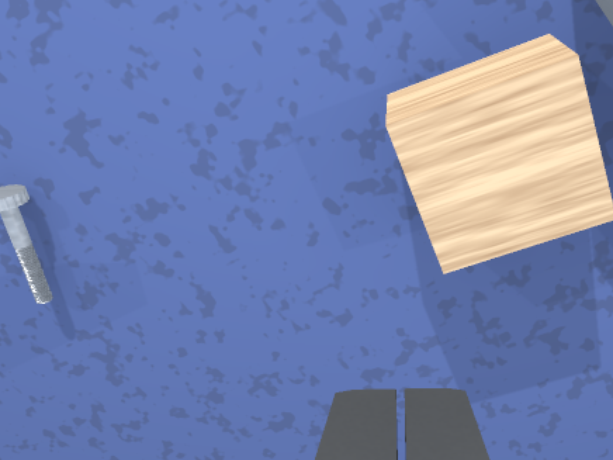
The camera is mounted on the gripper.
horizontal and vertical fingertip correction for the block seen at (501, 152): 1.9 cm right, 1.9 cm up.
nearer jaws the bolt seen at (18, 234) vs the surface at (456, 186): The surface at (456, 186).
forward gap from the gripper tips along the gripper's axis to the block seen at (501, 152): 4.8 cm.
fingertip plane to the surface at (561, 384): 6.8 cm.
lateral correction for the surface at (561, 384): Right.
